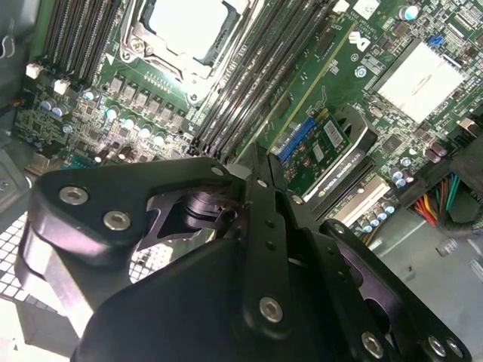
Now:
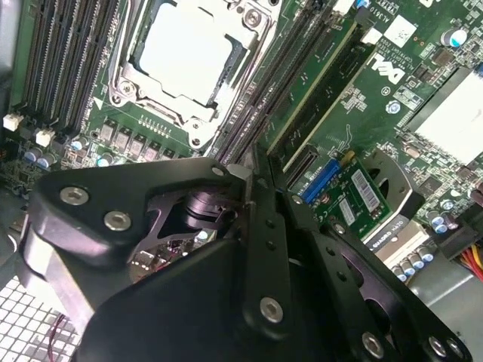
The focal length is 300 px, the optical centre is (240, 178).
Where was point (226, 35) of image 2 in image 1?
[223, 1]
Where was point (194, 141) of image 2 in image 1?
[192, 96]
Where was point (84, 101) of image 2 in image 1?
[97, 56]
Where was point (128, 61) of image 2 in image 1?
[139, 21]
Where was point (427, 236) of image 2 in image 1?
[388, 188]
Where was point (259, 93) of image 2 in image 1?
[249, 54]
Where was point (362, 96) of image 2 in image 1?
[335, 61]
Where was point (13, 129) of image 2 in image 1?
[34, 77]
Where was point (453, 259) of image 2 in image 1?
[409, 207]
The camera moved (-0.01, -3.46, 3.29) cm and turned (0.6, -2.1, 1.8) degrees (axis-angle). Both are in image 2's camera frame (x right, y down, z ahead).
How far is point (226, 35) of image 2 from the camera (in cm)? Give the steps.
In image 1: (223, 1)
Lens distortion: small
Without the rotation = (223, 1) rotated by (-0.6, 2.1, -1.8) degrees = (229, 6)
Shift in y = 6 - 35 = -29 px
Pixels from centre = 6 - 178 = -172 px
Depth = (focal length * move down - pixels from centre * move ahead) / shift = (300 * (-3.46) - (-172) * 3.29) / (-29) = (-1038 - (-565.88)) / (-29) = -472.12 / (-29) = 16.3 cm
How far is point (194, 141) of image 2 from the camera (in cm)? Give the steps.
In image 1: (192, 96)
Lens distortion: small
Without the rotation = (192, 96) rotated by (-0.6, 2.1, -1.8) degrees = (201, 101)
Shift in y = 101 - 141 = -40 px
Pixels from centre = 101 - 178 = -77 px
Depth = (focal length * move down - pixels from centre * move ahead) / shift = (300 * (-3.46) - (-77) * 3.29) / (-40) = (-1038 - (-253.33)) / (-40) = -784.67 / (-40) = 19.6 cm
